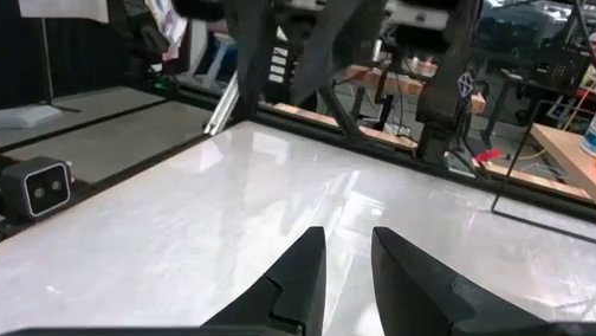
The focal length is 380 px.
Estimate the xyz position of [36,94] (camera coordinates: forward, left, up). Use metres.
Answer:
(2.979, 1.952, 0.550)

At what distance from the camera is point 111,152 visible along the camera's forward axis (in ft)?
8.083

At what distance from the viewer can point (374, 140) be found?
75.2cm

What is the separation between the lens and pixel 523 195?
0.642m

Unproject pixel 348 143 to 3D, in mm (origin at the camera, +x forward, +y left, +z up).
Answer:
(725, -96, 46)

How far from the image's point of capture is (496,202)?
1.953ft

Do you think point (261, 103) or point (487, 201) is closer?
point (487, 201)

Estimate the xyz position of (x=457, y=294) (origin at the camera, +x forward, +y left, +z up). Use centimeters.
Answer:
(6.5, -2.8, -2.2)

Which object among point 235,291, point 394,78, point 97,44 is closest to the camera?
point 235,291

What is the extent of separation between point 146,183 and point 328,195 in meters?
0.240

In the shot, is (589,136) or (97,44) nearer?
(589,136)

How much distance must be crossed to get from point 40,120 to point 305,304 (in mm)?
873

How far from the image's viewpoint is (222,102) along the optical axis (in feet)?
2.337

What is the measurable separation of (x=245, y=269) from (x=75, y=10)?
10.977 feet

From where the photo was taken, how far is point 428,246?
46.7 cm

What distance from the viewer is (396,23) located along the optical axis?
9.00 inches

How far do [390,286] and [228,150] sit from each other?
0.564 m

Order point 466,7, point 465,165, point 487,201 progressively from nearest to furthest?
point 466,7
point 487,201
point 465,165

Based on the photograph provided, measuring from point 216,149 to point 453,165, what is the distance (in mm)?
422

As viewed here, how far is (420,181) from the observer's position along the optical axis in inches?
25.77

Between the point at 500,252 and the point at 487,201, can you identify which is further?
the point at 487,201

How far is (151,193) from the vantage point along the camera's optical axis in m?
0.472

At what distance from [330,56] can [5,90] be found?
3315 millimetres
